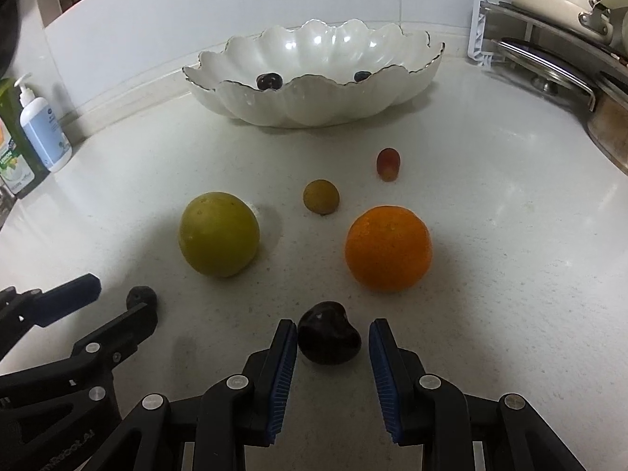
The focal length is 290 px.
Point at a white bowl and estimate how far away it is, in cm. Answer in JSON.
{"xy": [315, 103], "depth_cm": 20.0}
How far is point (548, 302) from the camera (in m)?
0.140
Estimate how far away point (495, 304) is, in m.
0.145
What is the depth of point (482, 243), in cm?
17.0
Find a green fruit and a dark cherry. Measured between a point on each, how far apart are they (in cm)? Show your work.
Green fruit: pixel (219, 240), depth ≈ 14.2 cm
Dark cherry: pixel (329, 339), depth ≈ 12.0 cm
Gap in the image plane ≈ 7.1 cm
Depth gap = 14.2 - 12.0 = 2.2 cm
Total distance = √(gap in the image plane² + depth gap²) = √(7.1² + 2.2²) = 7.4 cm
